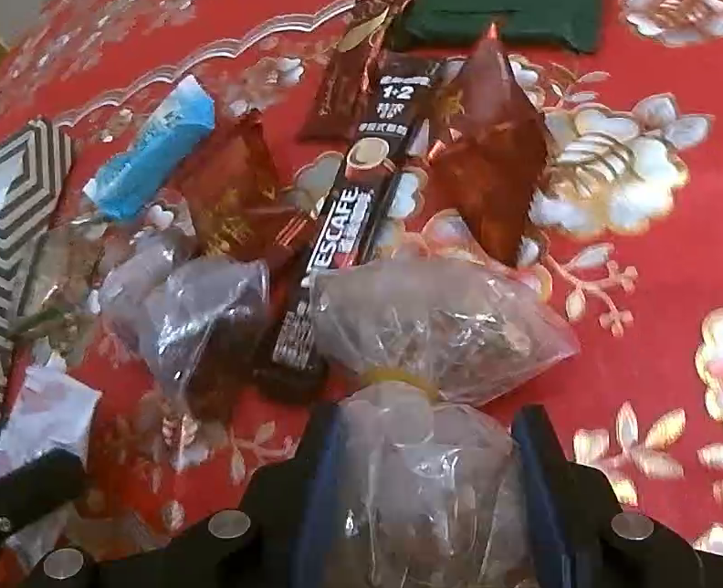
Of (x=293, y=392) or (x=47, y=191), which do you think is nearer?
(x=293, y=392)

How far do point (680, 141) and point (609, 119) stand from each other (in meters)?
0.027

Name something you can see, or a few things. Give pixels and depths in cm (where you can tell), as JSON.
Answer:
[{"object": "yellow band", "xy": [403, 377]}, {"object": "black Nescafe stick", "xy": [343, 239], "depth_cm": 19.0}, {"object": "dark green packet", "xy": [508, 6], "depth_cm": 20.6}]

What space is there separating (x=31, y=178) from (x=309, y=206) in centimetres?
19.9

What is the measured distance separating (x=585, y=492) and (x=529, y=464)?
0.012 metres

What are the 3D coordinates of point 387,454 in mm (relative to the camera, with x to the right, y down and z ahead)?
(4, 28, 96)

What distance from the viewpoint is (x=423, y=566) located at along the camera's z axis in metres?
0.087

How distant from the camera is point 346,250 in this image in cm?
18.8

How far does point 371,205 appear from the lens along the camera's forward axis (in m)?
0.192

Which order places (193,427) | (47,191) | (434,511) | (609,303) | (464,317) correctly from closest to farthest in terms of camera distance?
(434,511) < (464,317) < (609,303) < (193,427) < (47,191)

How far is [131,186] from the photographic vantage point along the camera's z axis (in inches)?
10.19

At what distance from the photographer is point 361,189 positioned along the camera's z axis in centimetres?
19.6

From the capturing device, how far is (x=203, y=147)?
266 millimetres

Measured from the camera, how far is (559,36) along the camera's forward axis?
19.2cm

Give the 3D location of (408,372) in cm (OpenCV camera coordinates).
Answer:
(1.0, 1.6, 11.5)

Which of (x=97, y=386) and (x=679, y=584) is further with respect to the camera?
(x=97, y=386)

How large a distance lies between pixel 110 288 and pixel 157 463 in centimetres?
7.0

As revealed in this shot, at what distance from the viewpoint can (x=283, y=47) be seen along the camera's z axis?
277mm
